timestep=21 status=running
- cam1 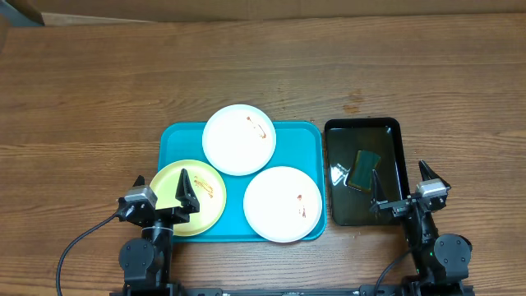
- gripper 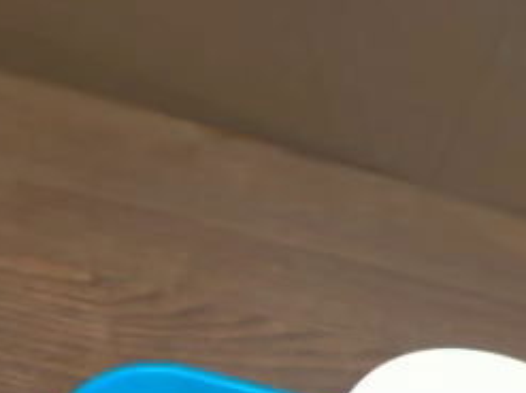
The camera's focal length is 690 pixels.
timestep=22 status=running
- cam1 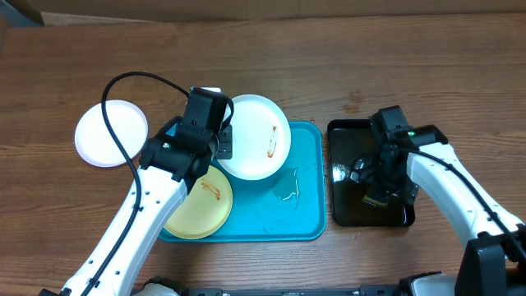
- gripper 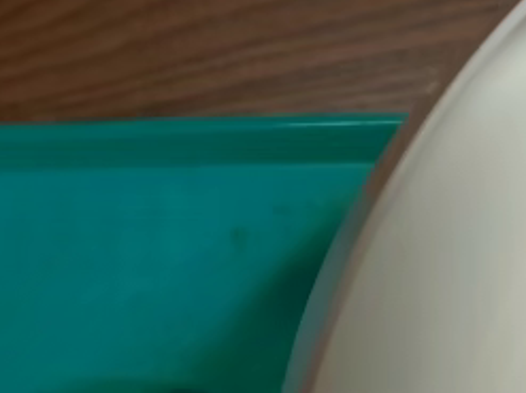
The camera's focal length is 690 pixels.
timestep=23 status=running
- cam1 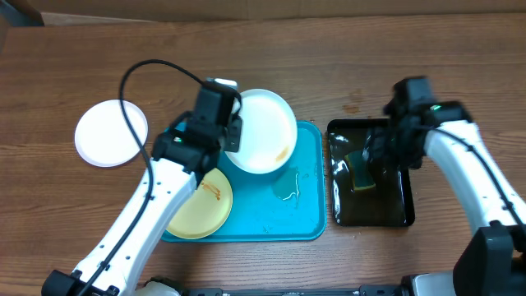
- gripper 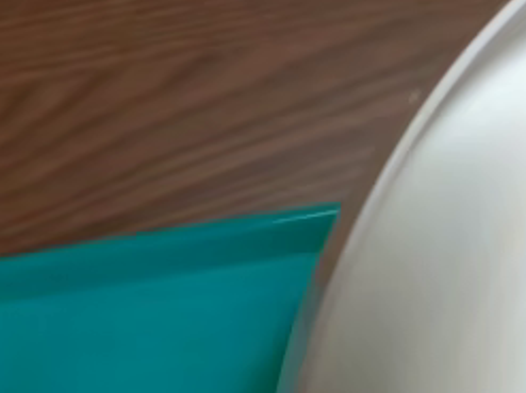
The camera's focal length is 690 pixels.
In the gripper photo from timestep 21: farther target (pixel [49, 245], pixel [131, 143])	pixel [131, 143]
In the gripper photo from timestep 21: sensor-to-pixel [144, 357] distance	34.5 cm
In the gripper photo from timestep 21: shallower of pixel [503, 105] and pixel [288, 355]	pixel [288, 355]
